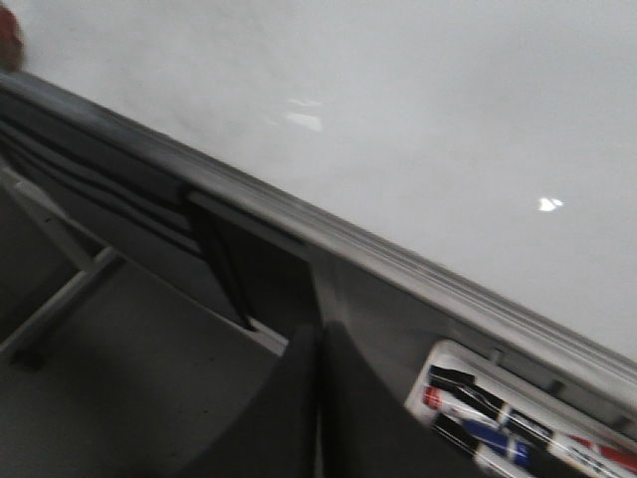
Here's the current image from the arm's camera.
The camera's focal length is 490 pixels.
Q: Please tell me the depth of point (487, 282) as seen from the camera. Report lengths in millimeters. Answer in JSON.
A: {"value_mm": 220}
Q: What is the distance between the camera and point (411, 97)? Report lengths in millimeters. Answer in JSON.
A: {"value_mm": 228}
Q: Point (487, 457) is how far from the camera? Report lengths in millimeters. Answer in JSON.
A: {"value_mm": 314}
Q: Report the depth value at point (561, 454). Report lengths in millimeters. Answer in JSON.
A: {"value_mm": 309}
Q: What's the camera's distance to point (173, 74)? Report lengths in millimeters. Answer in JSON.
A: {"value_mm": 297}
Q: What distance separates point (125, 415) from point (487, 282)? Report lengths in millimeters. Answer in JSON.
A: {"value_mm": 1173}
Q: In this picture, how far from the camera is point (570, 414)? Report lengths in millimeters. Answer in JSON.
A: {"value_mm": 325}
Q: Give me the range from the camera to point (125, 415). Report lengths in millimeters. Answer in JSON.
A: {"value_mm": 1171}
